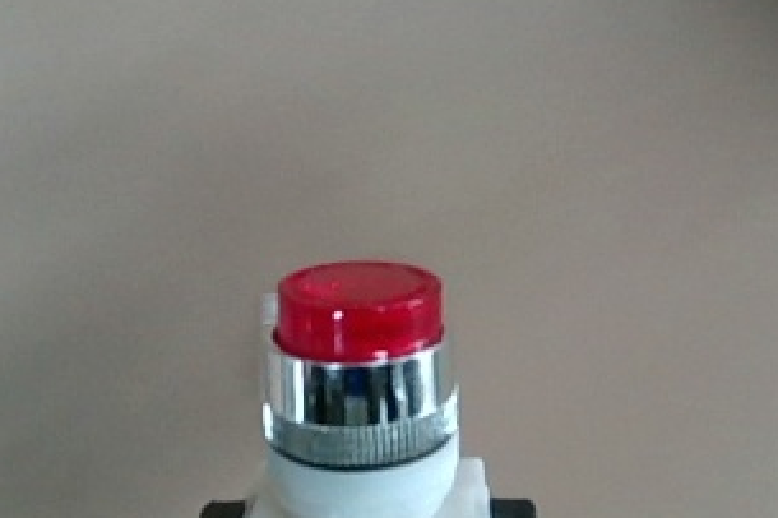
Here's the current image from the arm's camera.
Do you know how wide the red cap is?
approx. 2.3 cm
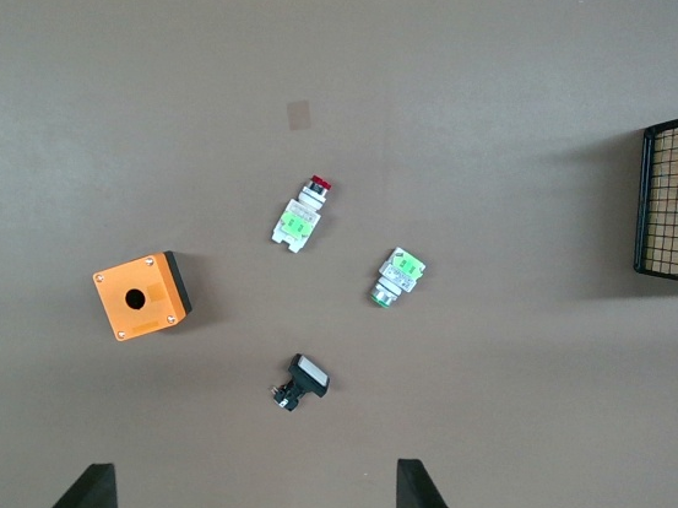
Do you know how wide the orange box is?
approx. 8.9 cm
